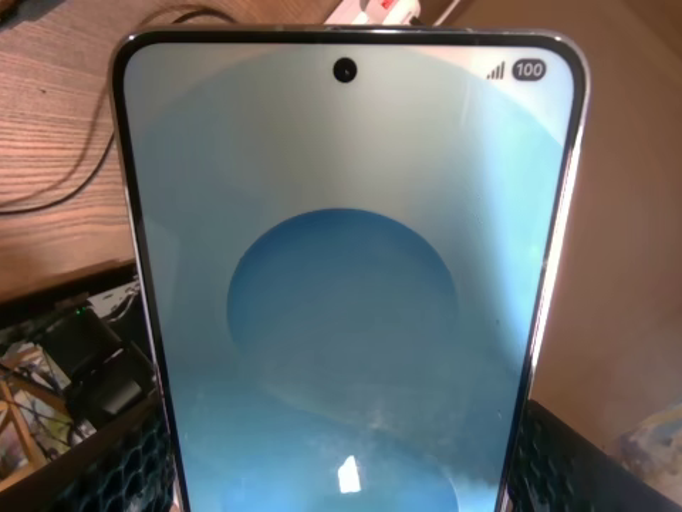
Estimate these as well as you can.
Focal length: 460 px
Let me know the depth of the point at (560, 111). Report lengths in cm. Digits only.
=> 6.9
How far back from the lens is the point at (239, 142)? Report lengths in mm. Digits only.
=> 73
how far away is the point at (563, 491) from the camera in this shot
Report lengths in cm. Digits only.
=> 7.7
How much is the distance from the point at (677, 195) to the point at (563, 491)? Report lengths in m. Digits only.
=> 0.897
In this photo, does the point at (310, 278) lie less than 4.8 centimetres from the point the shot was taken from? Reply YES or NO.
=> NO.
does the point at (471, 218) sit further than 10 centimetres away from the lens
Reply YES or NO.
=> NO.
